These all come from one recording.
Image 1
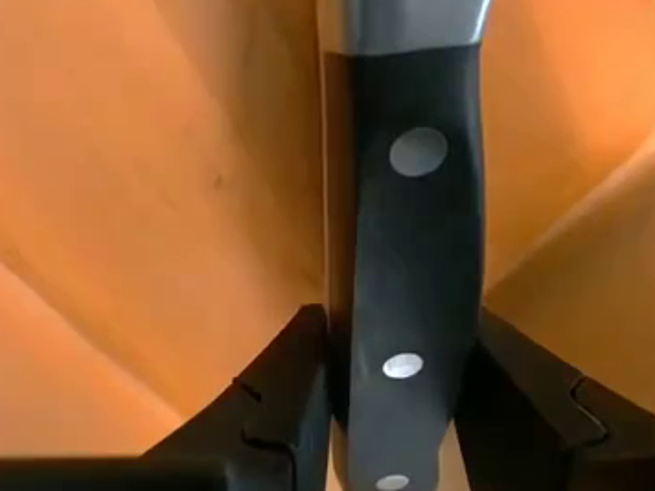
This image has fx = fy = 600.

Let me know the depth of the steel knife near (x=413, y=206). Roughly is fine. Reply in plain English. Measured from the camera, the steel knife near (x=413, y=206) is 7 cm away.
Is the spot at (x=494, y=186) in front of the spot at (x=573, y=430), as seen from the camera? No.
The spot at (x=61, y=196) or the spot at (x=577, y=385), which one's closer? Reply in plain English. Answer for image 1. Between the spot at (x=577, y=385) and the spot at (x=61, y=196), the one that comes first in depth is the spot at (x=577, y=385).
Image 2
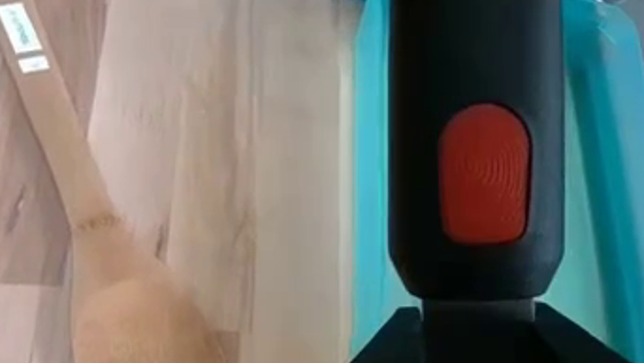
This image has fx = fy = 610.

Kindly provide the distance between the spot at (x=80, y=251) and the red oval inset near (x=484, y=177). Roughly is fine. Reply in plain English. The vector from the spot at (x=80, y=251) to the red oval inset near (x=484, y=177) has a length of 26 cm.
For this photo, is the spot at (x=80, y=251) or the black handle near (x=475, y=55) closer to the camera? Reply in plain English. Checking the spot at (x=80, y=251) against the black handle near (x=475, y=55), the one with less depth is the black handle near (x=475, y=55).
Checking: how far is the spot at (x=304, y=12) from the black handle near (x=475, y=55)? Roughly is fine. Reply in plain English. In the real scene, the spot at (x=304, y=12) and the black handle near (x=475, y=55) are separated by 34 cm, point to point.
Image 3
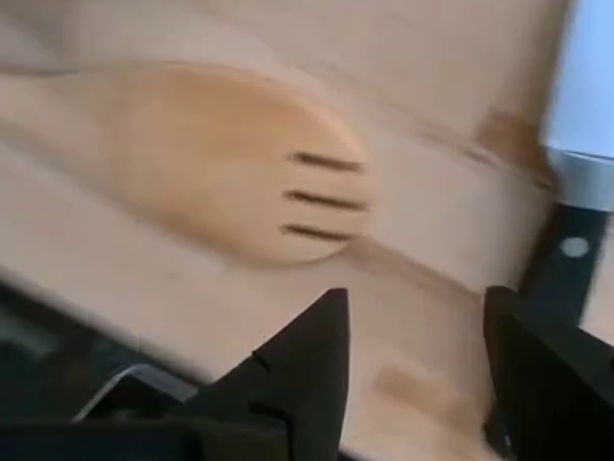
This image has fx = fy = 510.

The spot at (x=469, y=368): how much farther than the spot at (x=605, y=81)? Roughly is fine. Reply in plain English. Seen from the camera, the spot at (x=469, y=368) lies further off than the spot at (x=605, y=81) by about 6 cm.
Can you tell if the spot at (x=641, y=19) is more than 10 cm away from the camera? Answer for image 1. Yes.
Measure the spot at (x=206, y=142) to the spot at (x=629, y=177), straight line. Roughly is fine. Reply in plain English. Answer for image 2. The real-world distance between the spot at (x=206, y=142) and the spot at (x=629, y=177) is approximately 26 cm.
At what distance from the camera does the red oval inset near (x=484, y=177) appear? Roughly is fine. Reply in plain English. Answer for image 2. The z-distance from the camera to the red oval inset near (x=484, y=177) is 8 cm.
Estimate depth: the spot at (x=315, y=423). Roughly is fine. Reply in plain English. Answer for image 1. The z-distance from the camera to the spot at (x=315, y=423) is 8 cm.
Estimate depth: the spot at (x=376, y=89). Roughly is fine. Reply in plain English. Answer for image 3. The depth of the spot at (x=376, y=89) is 15 cm.
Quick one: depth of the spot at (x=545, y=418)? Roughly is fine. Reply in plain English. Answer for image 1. The distance from the camera to the spot at (x=545, y=418) is 7 cm.
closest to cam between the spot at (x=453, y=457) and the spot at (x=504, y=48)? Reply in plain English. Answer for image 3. Of the two, the spot at (x=453, y=457) and the spot at (x=504, y=48), the one nearest the camera is the spot at (x=504, y=48).
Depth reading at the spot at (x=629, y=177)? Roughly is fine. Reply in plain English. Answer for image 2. The spot at (x=629, y=177) has a depth from the camera of 37 cm.
